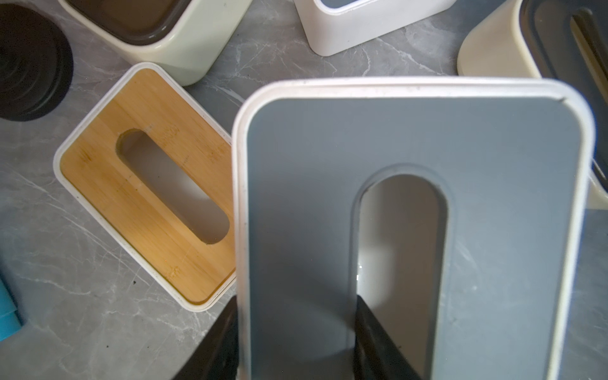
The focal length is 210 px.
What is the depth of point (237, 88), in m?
0.24
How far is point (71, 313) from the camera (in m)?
0.23
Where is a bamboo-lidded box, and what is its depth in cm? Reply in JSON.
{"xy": [145, 184], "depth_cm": 18.5}
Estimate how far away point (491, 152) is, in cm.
7.4
